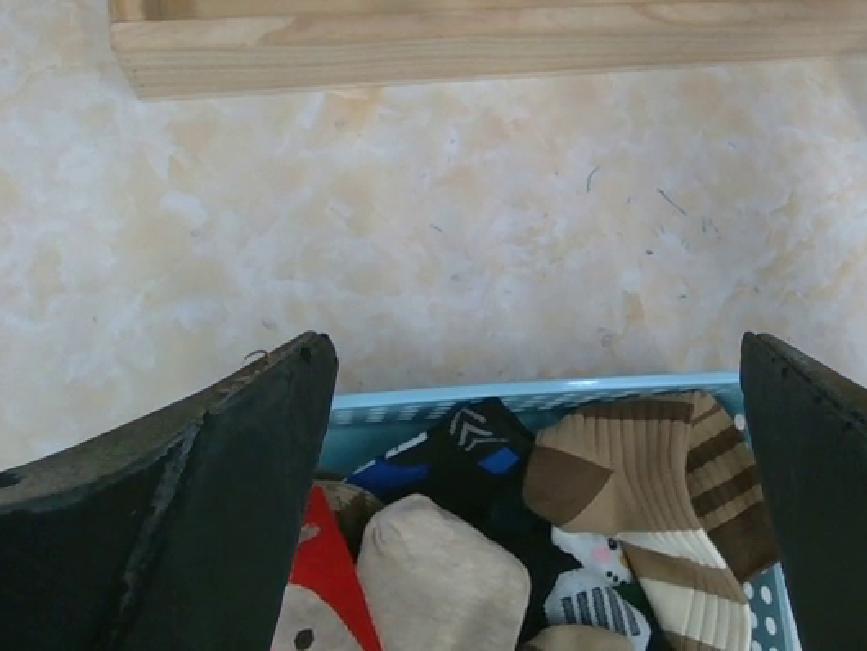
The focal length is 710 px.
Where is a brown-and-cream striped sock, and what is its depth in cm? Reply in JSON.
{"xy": [642, 476], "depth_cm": 33.8}
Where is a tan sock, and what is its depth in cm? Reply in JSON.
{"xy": [444, 579], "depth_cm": 29.2}
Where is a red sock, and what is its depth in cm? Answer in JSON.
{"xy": [323, 620], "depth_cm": 24.5}
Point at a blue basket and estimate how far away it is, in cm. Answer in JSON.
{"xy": [377, 419], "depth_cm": 31.7}
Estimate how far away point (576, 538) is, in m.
0.36
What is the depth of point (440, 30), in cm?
38.7
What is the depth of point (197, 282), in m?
0.37
